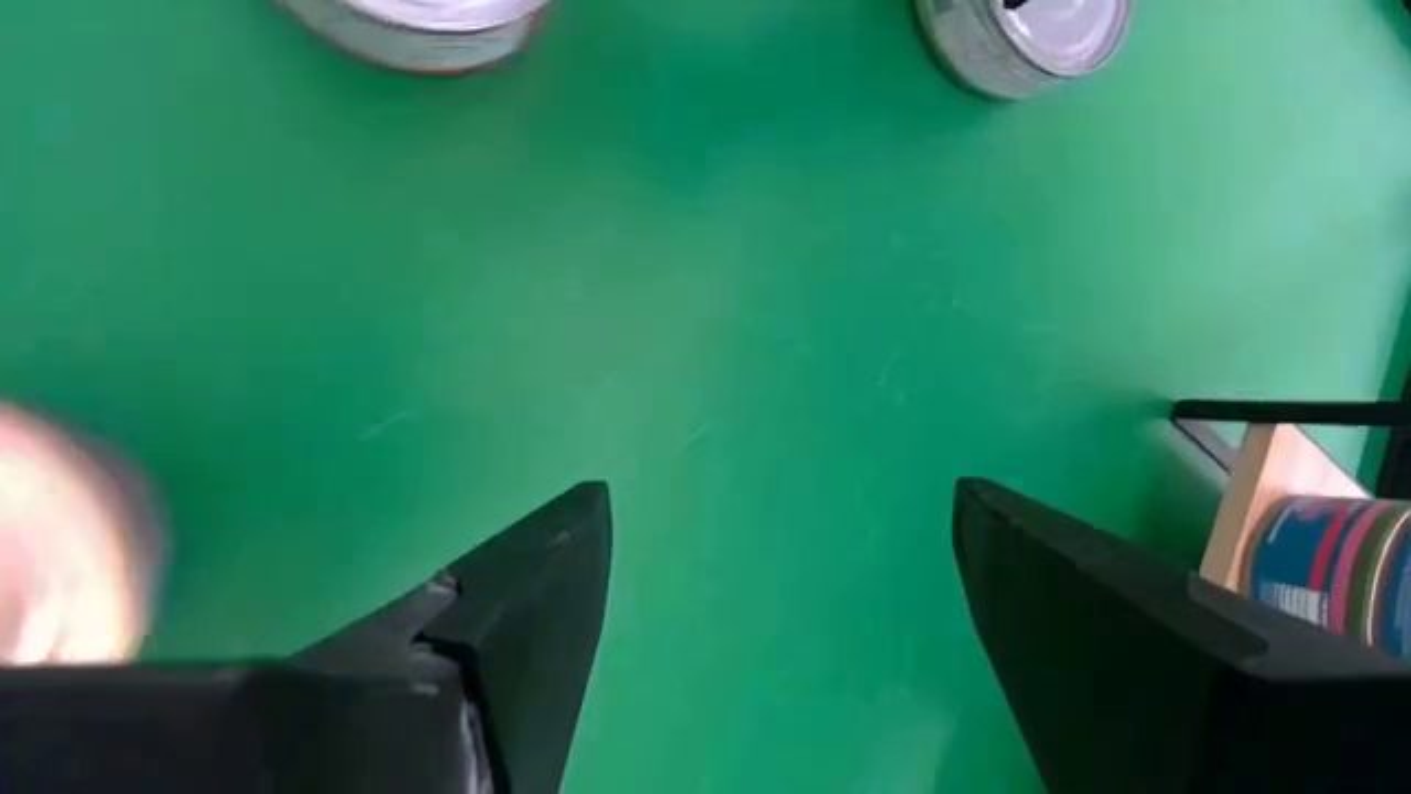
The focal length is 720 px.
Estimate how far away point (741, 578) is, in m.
0.243
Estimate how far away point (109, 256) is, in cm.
16.5
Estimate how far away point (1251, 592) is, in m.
0.293
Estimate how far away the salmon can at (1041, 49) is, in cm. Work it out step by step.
Real size ~ 7.0 cm
Edges: (933, 49), (1118, 49)
Size in the image = 1118 - 933 = 185 px
Distance from the camera = focal length * real size / size in the image = 720 * 7.0 / 185 = 27.2 cm
